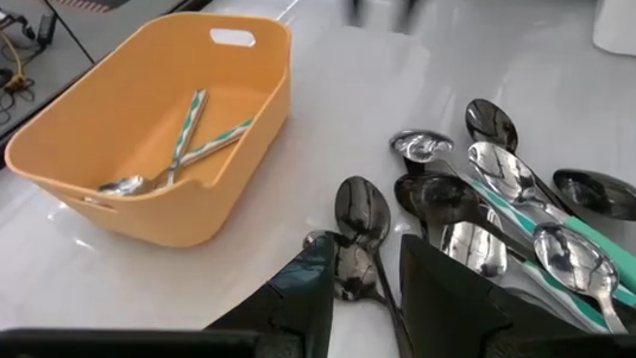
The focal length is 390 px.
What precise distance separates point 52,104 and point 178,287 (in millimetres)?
162

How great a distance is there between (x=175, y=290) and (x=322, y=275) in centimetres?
22.0

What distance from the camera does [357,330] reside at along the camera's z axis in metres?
0.23

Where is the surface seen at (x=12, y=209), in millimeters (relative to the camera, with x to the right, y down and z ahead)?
(-265, 27, 337)

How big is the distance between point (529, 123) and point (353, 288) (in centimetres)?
21.8

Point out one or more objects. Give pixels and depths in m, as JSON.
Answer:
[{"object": "black spoon", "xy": [360, 215], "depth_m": 0.272}]

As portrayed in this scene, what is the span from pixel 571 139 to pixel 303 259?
0.31m

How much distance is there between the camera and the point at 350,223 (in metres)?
0.27

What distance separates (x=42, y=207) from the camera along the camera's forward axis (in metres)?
0.34

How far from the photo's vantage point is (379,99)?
14.85 inches

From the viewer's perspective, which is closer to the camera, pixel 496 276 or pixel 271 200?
pixel 496 276

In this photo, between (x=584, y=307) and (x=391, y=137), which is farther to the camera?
(x=391, y=137)

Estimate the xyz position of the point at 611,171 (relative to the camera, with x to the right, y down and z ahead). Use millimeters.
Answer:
(224, -6, 285)

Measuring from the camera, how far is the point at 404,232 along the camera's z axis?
0.900 feet

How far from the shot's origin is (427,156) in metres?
0.31

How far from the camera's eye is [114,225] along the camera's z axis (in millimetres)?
267

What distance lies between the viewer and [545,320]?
5.9cm

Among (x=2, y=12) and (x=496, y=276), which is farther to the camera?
(x=2, y=12)
